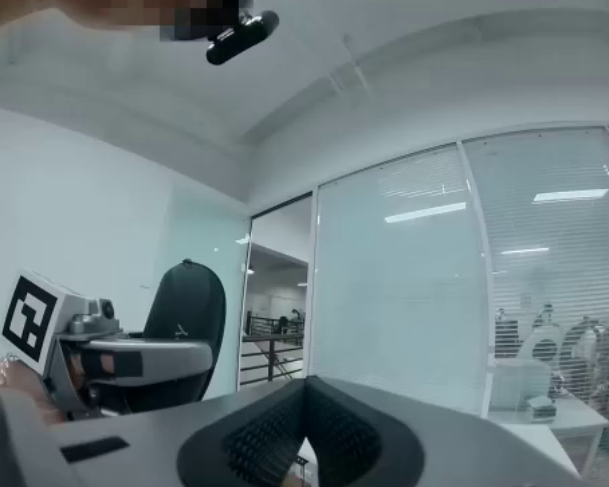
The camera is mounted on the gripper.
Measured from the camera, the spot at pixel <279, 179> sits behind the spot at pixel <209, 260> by 0.29 m.
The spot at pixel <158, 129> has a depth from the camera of 1.74 m.
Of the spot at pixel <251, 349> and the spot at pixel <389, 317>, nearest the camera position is the spot at pixel <389, 317>.
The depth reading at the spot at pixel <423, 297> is 0.97 m.
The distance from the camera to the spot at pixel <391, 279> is 1.11 m.
